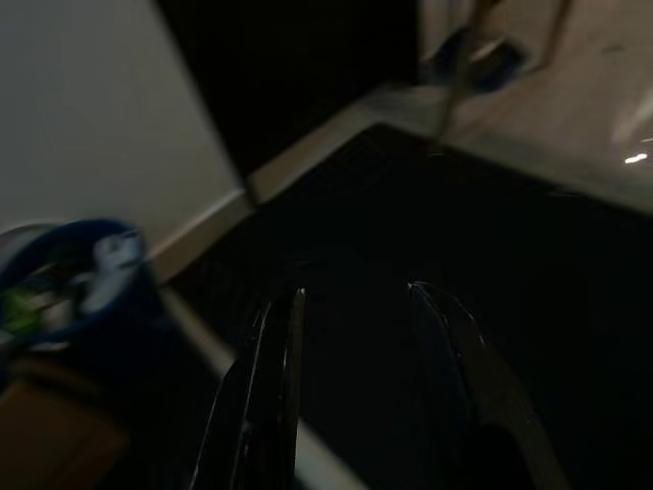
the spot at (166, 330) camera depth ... 98.1 centimeters
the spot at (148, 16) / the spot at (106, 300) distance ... 59.1 centimeters
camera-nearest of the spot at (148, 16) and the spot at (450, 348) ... the spot at (450, 348)
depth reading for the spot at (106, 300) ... 81.9 centimeters
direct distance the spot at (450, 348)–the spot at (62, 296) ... 95.6 centimeters
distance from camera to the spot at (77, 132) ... 88.1 centimeters
